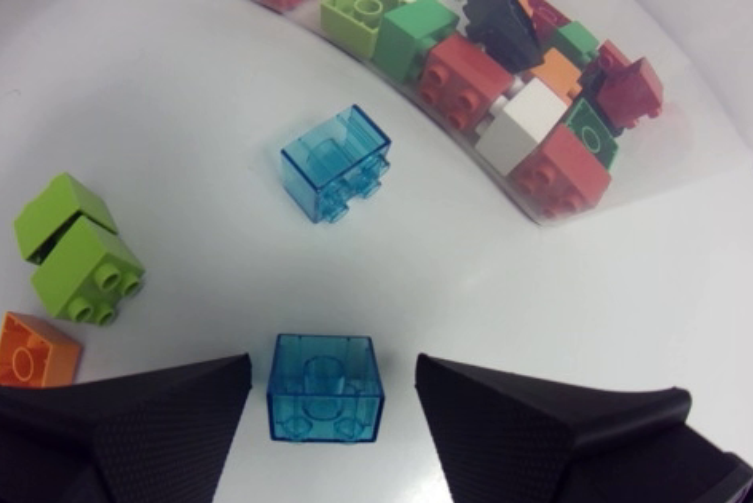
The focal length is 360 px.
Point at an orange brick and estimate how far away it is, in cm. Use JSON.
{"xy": [35, 352], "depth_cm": 10.0}
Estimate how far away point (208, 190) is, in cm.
13.6
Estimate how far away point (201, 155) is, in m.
0.14
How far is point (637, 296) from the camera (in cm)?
14.3
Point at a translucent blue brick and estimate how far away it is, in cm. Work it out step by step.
Pixel: (326, 382)
Edge pixels: (267, 387), (382, 390)
Size in the image = sqrt((382 - 267)**2 + (390 - 387)**2) = 115 px
Actual size ~ 3.3 cm
Distance = focal length * actual size / size in the image = 360 * 3.3 / 115 = 10.3 cm
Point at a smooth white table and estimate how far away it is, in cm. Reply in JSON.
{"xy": [640, 318], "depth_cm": 14.0}
